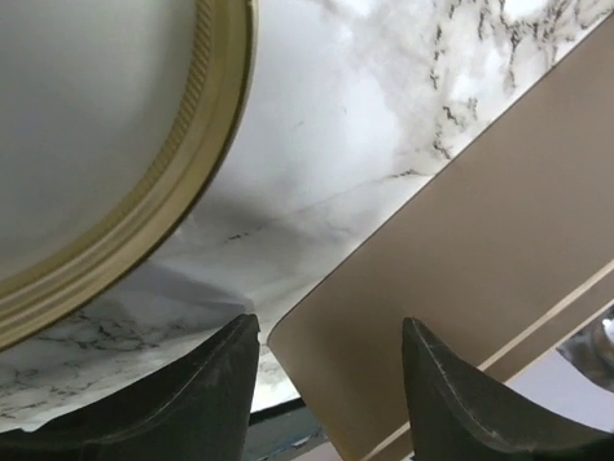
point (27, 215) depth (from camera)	7.6 cm
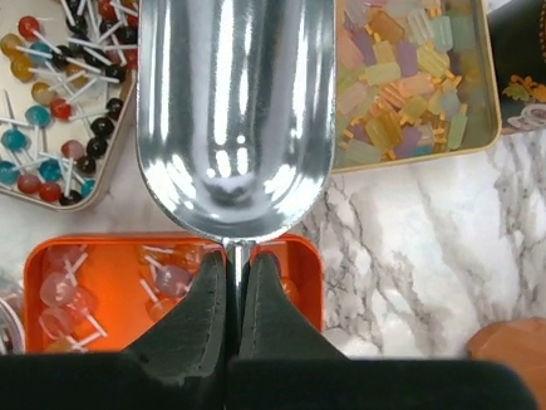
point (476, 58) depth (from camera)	37.0 cm
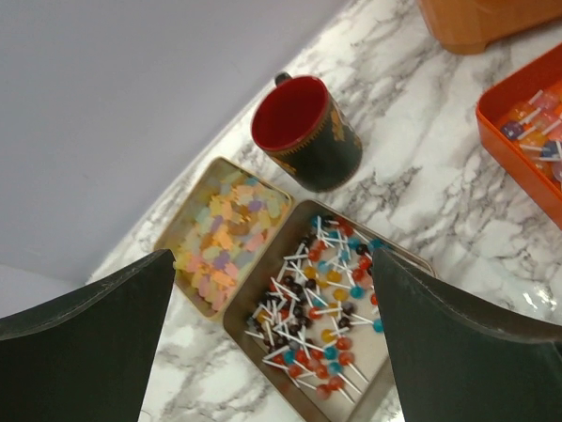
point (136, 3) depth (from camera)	48.7 cm
